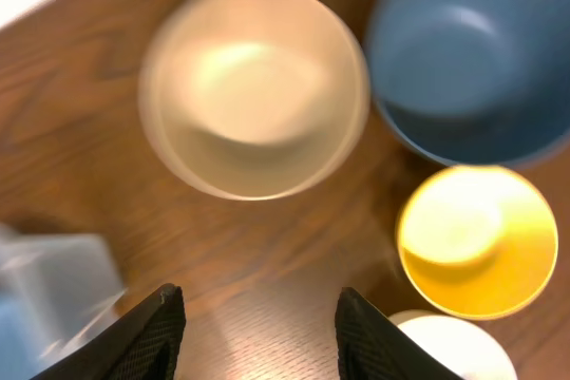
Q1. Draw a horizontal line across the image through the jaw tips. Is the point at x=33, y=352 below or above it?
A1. below

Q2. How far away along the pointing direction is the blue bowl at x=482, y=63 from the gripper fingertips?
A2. roughly 254 millimeters

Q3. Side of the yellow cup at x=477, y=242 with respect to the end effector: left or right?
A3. right

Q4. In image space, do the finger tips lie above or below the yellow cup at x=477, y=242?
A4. below

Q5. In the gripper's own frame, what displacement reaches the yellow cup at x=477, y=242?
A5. 197 millimeters right, 99 millimeters down, 186 millimeters forward

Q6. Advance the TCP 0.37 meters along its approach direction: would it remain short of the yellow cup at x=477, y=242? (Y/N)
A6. N

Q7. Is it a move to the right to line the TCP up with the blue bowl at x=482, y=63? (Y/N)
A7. Y

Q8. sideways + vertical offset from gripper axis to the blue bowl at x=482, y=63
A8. 203 millimeters right, 47 millimeters up

